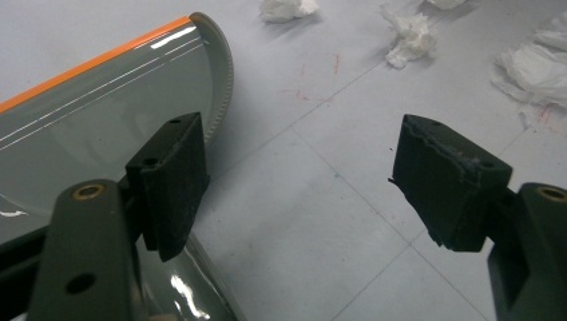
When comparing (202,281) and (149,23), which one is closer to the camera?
(202,281)

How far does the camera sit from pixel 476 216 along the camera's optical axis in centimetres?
7.6

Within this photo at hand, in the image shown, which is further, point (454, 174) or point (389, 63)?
point (389, 63)

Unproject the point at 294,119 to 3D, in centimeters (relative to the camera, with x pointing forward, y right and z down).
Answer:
(18.2, 0.7, -2.6)

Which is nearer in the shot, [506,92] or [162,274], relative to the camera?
[162,274]

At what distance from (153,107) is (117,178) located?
0.052m

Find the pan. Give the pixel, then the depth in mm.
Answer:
[100, 113], 192 mm

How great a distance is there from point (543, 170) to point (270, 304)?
15.9 centimetres

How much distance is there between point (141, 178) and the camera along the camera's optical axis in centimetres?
7.4

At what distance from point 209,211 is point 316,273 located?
64mm

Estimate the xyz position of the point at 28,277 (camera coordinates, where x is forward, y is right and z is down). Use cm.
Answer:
(6.1, -5.4, 2.5)

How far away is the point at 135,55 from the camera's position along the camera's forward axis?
0.694ft

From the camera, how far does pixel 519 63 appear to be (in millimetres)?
181

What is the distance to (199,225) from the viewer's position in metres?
0.154

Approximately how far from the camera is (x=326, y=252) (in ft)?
0.471

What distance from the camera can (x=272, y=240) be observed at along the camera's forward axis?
0.486ft

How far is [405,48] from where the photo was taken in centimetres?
19.8

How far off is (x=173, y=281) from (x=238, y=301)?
0.103ft
